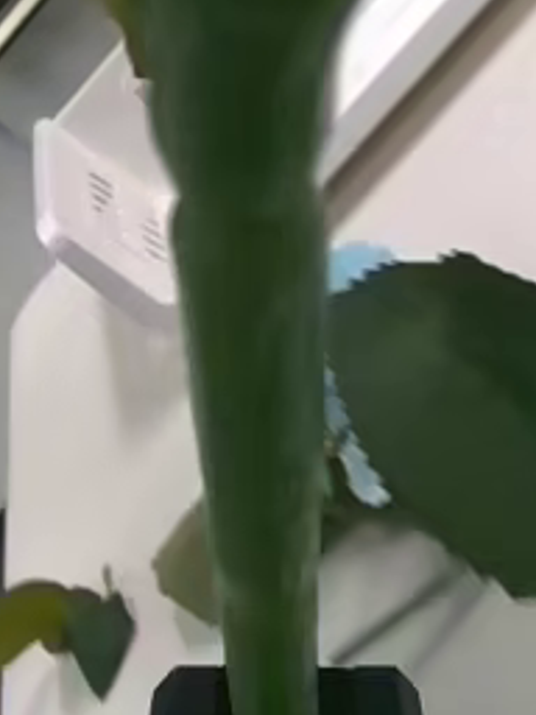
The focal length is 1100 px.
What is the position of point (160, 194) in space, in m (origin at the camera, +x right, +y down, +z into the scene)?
(-0.085, -0.130, 0.866)

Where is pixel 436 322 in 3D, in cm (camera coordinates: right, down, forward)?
(4.0, -0.9, 26.0)

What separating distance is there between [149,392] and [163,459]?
7.8cm

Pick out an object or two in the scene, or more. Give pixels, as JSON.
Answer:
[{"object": "white tray", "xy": [420, 12]}]

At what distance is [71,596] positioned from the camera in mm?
598

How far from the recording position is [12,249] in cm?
253.8

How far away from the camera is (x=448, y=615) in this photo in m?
0.406

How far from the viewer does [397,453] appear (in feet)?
0.803

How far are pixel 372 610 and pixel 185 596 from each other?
11.3cm

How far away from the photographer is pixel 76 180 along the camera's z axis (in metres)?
0.770

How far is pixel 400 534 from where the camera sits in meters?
0.449

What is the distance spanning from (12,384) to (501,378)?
2.379 ft

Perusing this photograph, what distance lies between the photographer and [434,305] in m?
0.263

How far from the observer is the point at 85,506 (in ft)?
2.251
